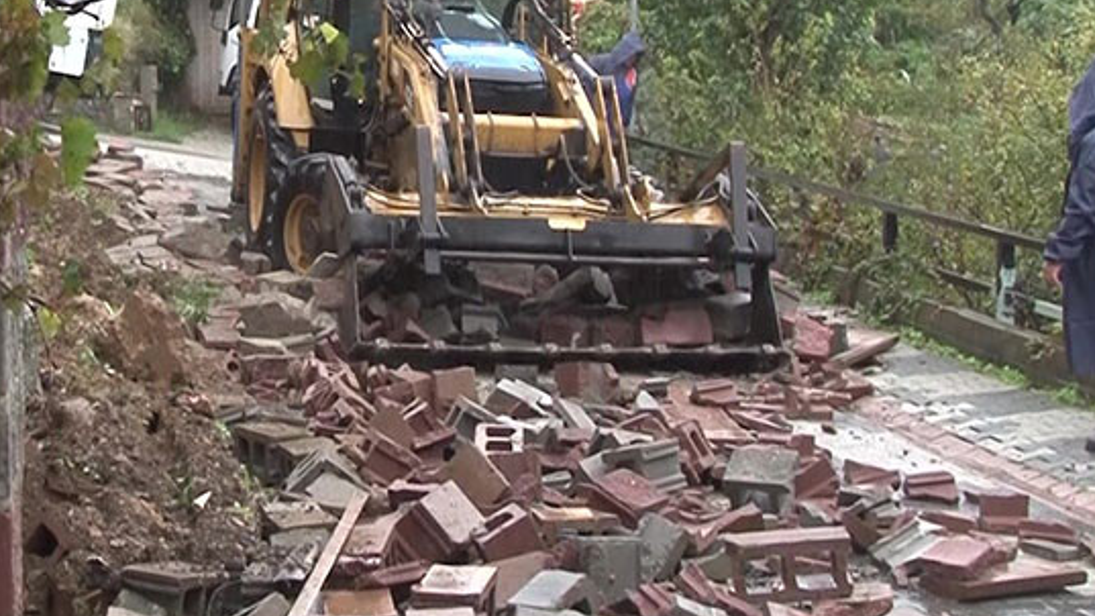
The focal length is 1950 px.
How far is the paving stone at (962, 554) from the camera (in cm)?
829.7
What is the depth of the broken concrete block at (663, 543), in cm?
793.4
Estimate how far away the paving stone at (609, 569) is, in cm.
766.0
